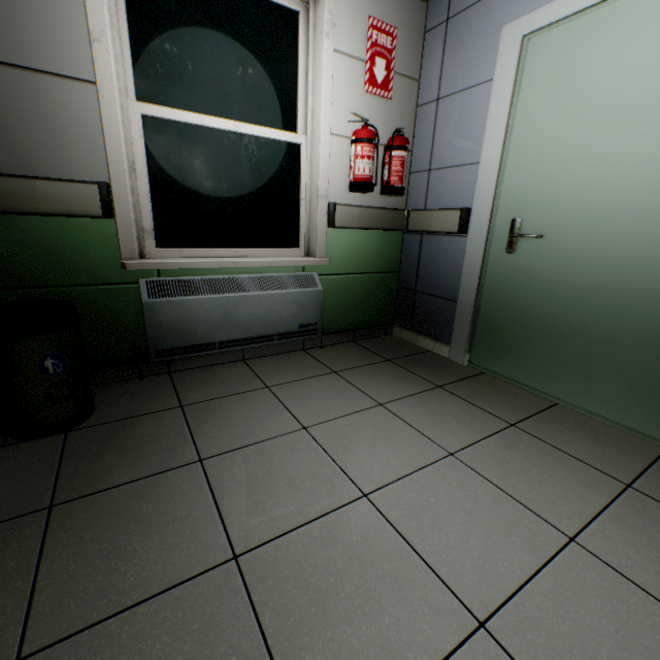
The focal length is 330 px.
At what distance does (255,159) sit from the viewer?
7.37 ft

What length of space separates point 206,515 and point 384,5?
322 centimetres

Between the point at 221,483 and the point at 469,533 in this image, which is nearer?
the point at 469,533

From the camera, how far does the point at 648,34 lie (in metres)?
1.51

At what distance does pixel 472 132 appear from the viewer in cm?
229

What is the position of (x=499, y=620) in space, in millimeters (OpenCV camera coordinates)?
(452, 773, 879)

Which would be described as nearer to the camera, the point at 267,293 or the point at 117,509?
the point at 117,509

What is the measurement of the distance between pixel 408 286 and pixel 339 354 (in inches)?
36.4

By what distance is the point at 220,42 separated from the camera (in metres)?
2.01

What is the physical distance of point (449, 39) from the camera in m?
2.36

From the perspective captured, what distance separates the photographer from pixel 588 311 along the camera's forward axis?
6.02 ft

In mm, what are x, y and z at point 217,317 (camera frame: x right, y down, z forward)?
(-736, -84, 2150)

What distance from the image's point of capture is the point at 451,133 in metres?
2.44

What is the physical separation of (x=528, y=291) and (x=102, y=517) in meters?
2.42

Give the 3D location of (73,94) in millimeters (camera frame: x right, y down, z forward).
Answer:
(-1253, -1152, 1613)

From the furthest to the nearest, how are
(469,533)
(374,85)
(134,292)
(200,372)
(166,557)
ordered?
(374,85)
(200,372)
(134,292)
(469,533)
(166,557)

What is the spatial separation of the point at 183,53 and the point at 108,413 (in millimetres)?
2084

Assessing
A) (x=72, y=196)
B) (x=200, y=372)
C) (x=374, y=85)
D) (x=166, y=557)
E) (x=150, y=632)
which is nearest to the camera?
(x=150, y=632)

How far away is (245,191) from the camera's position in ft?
7.45

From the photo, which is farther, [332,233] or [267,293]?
[332,233]

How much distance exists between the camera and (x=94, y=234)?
1806 millimetres

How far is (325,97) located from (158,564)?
2641 mm

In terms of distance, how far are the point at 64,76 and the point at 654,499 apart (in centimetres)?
319
